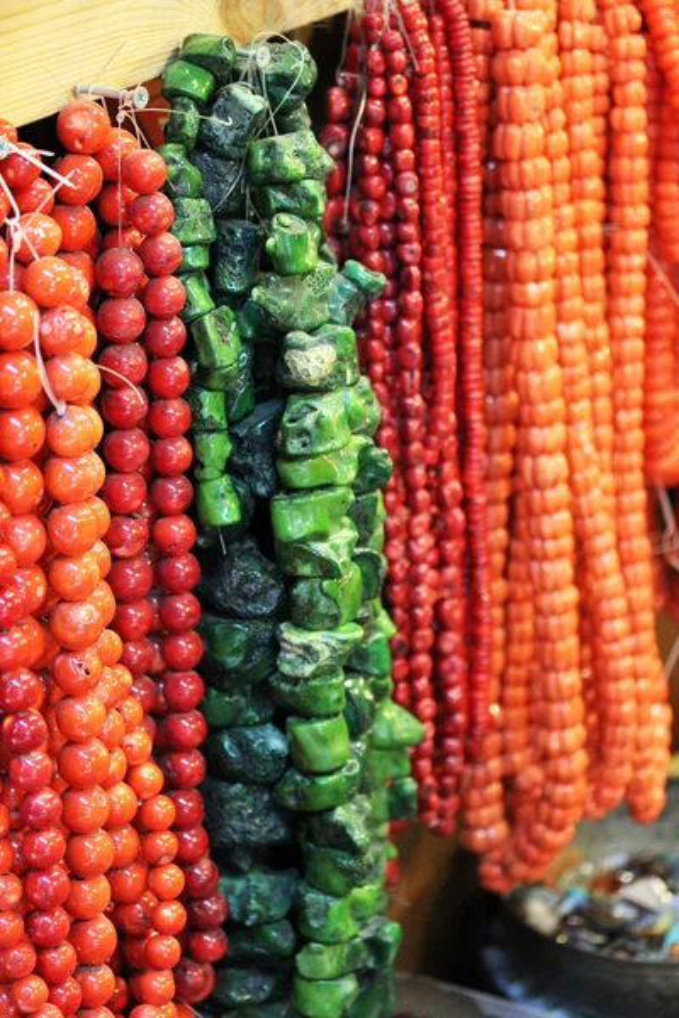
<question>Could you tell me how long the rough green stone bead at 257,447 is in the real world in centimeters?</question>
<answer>2.0 centimetres.</answer>
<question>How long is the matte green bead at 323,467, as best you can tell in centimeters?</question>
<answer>1.8 centimetres.</answer>
